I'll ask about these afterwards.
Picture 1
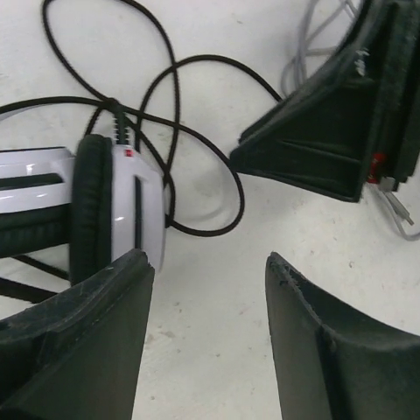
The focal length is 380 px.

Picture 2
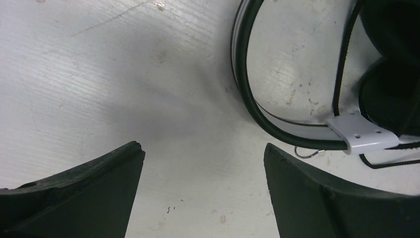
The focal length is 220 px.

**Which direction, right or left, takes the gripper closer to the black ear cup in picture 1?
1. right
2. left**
2

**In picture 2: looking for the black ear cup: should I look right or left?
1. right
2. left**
1

